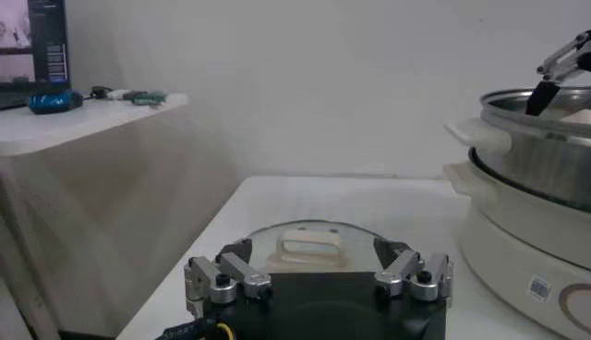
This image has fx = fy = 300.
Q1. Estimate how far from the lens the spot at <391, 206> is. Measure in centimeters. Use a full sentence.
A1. Measured from the camera, the spot at <391, 206> is 57.6 cm away.

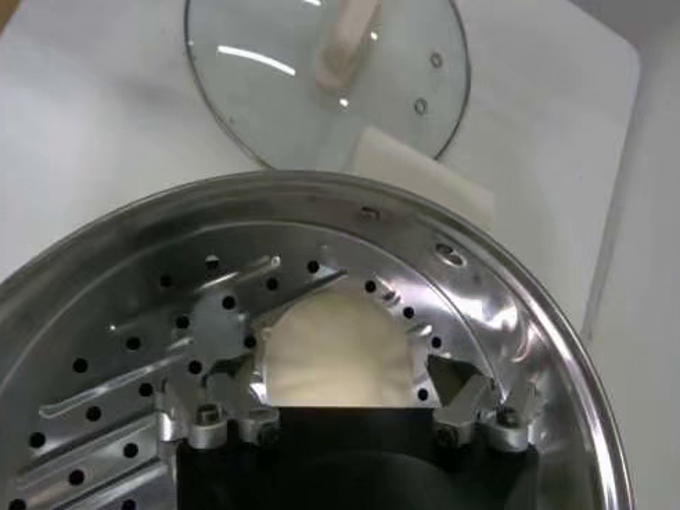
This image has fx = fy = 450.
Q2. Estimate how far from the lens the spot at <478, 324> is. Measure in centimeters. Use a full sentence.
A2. Measured from the camera, the spot at <478, 324> is 25.0 cm away.

